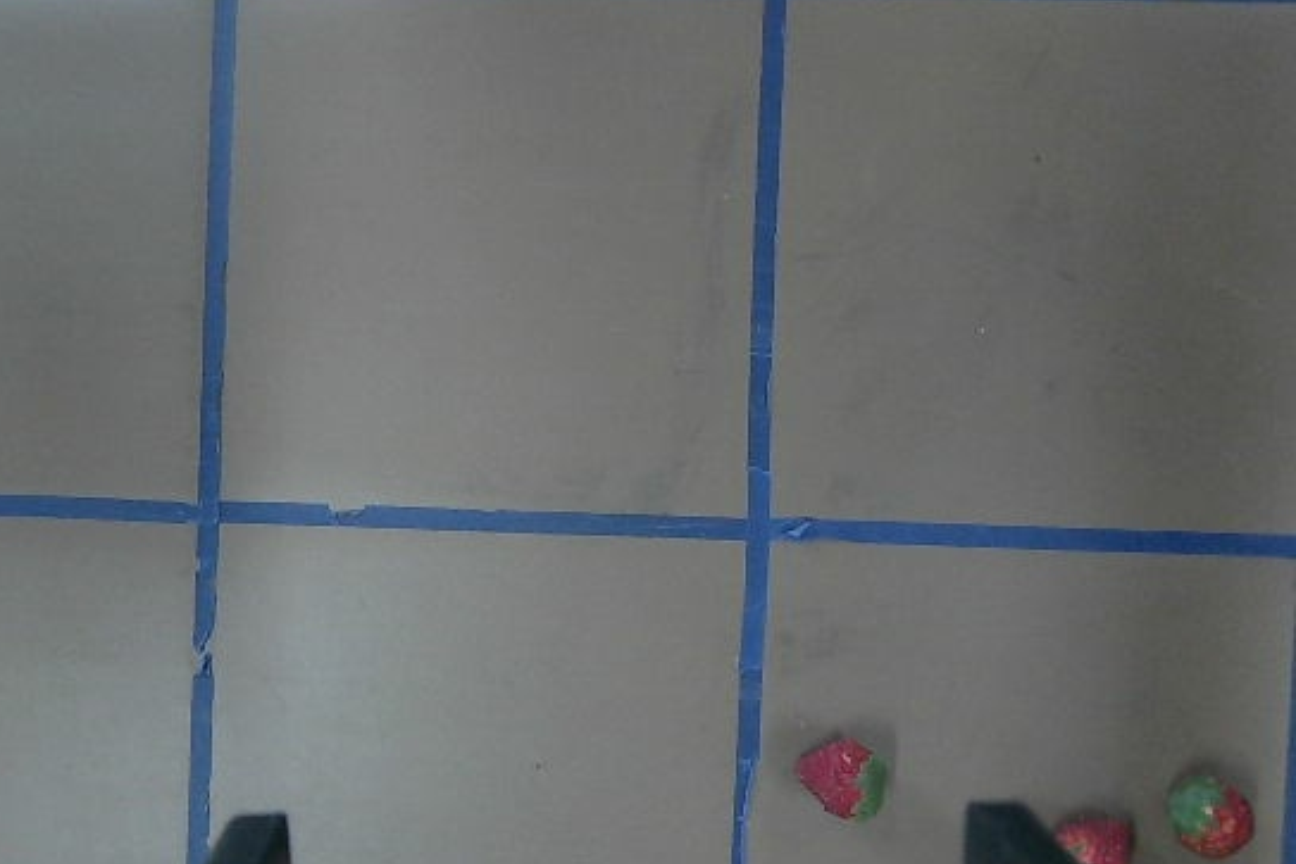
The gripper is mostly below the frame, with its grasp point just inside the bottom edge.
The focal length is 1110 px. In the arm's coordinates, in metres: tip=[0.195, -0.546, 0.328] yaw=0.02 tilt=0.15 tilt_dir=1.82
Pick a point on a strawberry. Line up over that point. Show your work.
Strawberry: pixel (844, 772)
Spot straight below the gripper: (601, 601)
Gap right in the picture ≈ 0.100 m
Gap up in the picture ≈ -0.071 m
Picture right, in the arm's axes = (cos(yaw), sin(yaw)) = (cos(0.02), sin(0.02)) = (1.000, 0.020)
Picture up, in the arm's axes = (-sin(yaw), cos(yaw)) = (-0.020, 1.000)
Move = gap right × picture right + gap up × picture up = 0.100 × (1.000, 0.020) + (-0.071) × (-0.020, 1.000) = (0.101, -0.069) m
Goal = tip + move = (0.195, -0.546) + (0.101, -0.069) = (0.296, -0.615) m
Distance to move = √(0.101² + (-0.069)²) = 0.122 m
Lined up already (within 0.02 m)? 0.122 ≥ 0.02, so no
